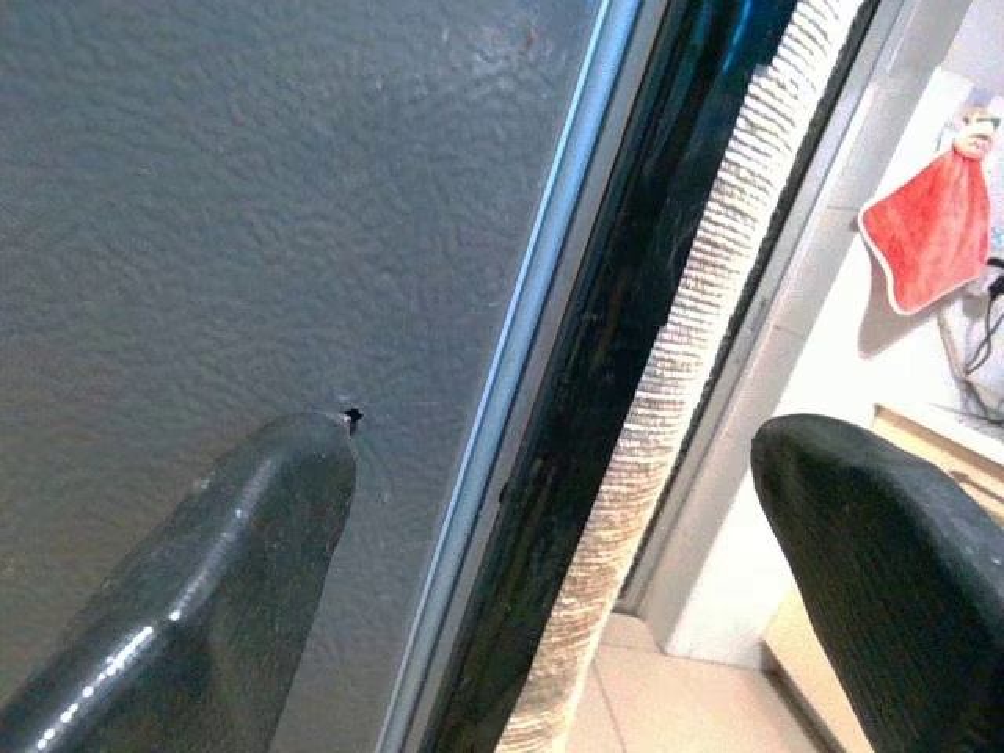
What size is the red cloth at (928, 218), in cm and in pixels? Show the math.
Actual size ≈ 19.0 cm
Endpoints: (906, 182), (967, 283)
Size in the image = √((967 − 906)² + (283 − 182)²) = 118 px
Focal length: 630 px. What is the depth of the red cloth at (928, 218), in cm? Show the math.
Distance = focal length × actual size ÷ size in the image = 630 × 19.0 ÷ 118 = 101.4 cm
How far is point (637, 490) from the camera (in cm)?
12.0
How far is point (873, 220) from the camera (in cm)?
98.8
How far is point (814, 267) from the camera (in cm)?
105.4
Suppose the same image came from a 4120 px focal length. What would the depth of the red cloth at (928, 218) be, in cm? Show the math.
Distance = focal length × actual size ÷ size in the image = 4120 × 19.0 ÷ 118 = 663.4 cm
